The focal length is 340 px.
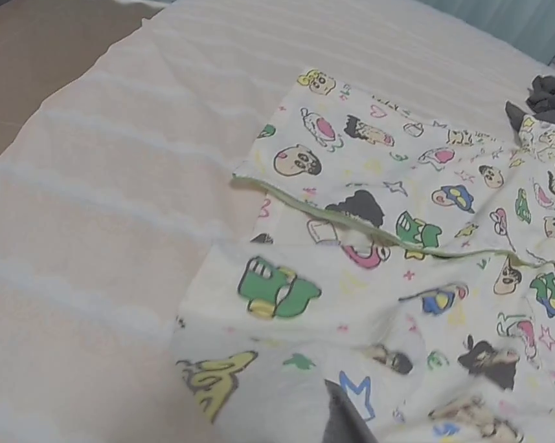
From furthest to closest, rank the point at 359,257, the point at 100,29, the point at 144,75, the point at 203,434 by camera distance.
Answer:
1. the point at 100,29
2. the point at 144,75
3. the point at 359,257
4. the point at 203,434

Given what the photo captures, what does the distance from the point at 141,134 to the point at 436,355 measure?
0.289 meters

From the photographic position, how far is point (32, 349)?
15.9 centimetres

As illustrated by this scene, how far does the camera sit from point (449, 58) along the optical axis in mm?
660

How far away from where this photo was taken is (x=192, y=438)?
0.153 metres

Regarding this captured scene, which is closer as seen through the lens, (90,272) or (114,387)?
(114,387)

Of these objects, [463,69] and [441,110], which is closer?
[441,110]

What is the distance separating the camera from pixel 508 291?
25.0cm

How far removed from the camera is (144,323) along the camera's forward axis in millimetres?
185

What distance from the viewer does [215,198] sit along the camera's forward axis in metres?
0.255

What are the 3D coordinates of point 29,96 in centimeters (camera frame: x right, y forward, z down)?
(-80.6, 91.0, -39.4)

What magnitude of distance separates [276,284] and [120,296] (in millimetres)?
94

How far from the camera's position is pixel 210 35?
1.461 ft

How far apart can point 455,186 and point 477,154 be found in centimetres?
7.8

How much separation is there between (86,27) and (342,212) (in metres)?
1.586

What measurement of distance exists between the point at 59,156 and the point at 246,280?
19.6 centimetres

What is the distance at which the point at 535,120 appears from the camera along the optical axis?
45.8cm

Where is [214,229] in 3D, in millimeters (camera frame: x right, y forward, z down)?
(-45, 237, 6)

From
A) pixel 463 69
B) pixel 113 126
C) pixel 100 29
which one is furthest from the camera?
pixel 100 29

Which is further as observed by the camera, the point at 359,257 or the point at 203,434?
the point at 359,257

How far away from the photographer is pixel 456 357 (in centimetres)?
19.1

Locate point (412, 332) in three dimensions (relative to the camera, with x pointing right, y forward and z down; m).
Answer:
(0.078, 0.183, 0.066)

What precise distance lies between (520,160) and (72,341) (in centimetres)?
51.8
